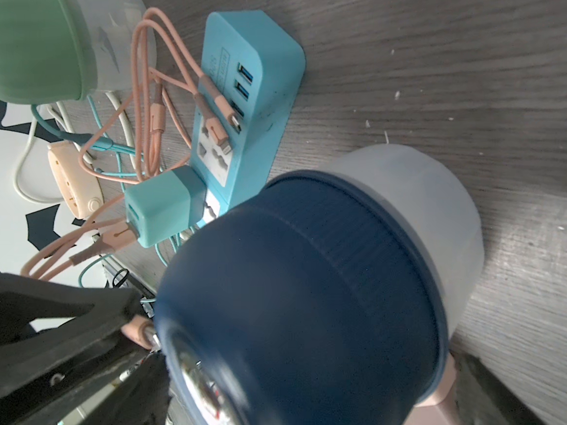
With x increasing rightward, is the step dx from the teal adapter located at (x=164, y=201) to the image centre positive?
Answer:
yes
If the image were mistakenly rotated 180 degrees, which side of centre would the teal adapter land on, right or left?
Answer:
right
